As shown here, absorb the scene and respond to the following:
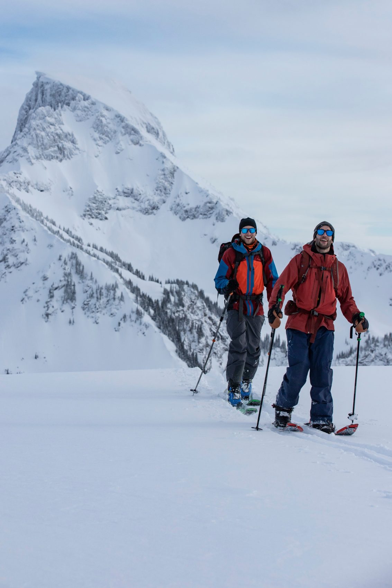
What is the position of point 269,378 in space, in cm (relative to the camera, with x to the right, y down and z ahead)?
(161, 187, 1081)

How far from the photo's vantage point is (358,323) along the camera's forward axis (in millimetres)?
6379

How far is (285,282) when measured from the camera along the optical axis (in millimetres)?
6195

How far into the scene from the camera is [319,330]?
631 cm

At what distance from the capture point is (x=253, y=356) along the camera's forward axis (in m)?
8.17

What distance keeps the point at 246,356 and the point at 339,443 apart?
10.5ft

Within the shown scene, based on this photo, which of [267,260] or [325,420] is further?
[267,260]

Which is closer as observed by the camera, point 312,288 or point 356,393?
point 312,288

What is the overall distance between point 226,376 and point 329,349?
6.92 ft

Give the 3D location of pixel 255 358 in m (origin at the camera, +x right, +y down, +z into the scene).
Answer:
(1.00, 1.07, 8.20)

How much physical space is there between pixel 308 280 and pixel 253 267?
5.60ft

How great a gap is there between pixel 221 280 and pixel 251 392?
1.96m

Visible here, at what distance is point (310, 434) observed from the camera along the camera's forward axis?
5625mm

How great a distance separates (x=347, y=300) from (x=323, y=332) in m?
0.62

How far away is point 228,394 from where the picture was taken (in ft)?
26.0

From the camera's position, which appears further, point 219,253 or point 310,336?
point 219,253

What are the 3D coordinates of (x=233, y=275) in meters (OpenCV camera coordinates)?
(0.59, -0.30, 7.88)

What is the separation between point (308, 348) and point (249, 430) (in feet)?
4.74

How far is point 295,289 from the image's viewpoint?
643cm

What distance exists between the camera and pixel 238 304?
7855 mm

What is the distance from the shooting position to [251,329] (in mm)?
7949
